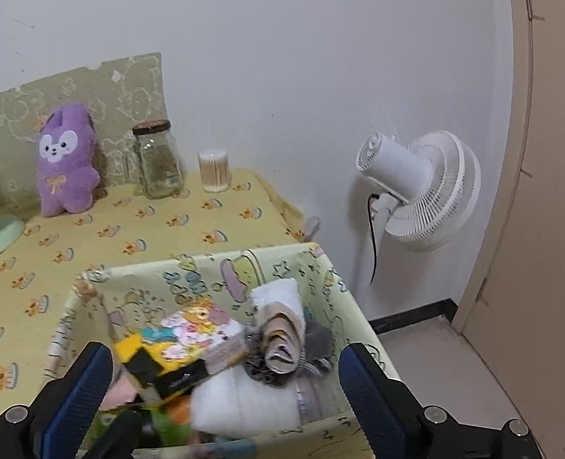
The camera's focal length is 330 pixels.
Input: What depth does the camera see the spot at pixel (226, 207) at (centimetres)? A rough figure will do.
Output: About 55 cm.
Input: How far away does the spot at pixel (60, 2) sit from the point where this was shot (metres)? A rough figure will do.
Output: About 0.43 m.
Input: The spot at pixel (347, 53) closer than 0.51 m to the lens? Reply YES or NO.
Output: NO.
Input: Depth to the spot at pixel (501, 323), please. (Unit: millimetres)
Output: About 1010 mm.
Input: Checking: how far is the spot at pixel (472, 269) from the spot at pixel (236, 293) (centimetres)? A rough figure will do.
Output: About 123 cm.
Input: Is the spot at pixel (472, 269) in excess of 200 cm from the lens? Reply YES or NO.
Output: NO.
